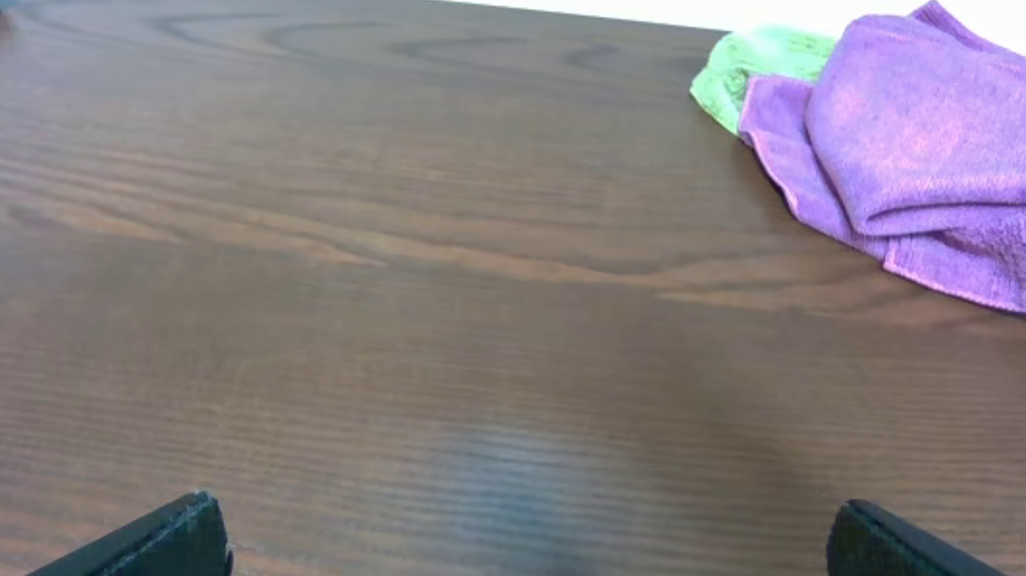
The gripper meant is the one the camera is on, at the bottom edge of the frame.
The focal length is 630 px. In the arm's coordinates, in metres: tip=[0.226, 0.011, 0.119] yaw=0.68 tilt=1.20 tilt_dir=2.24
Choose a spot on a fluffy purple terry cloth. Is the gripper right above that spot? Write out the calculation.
Fluffy purple terry cloth: pixel (953, 155)
Where the gripper would land: below the image
Gap right in the image ≈ 0.244 m
Gap up in the image ≈ 0.271 m
Image right, in the arm's axes = (cos(yaw), sin(yaw)) = (cos(0.68), sin(0.68)) = (0.778, 0.629)
Image up, in the arm's axes = (-sin(yaw), cos(yaw)) = (-0.629, 0.778)
Move = gap right * image right + gap up * image up = 0.244 * (0.778, 0.629) + 0.271 * (-0.629, 0.778) = (0.019, 0.364) m
Goal = tip + move = (0.226, 0.011) + (0.019, 0.364) = (0.245, 0.375) m
Length of the move = sqrt(0.019^2 + 0.364^2) = 0.364 m
Lined up (within 0.02 m)? 0.364 >= 0.02, so no
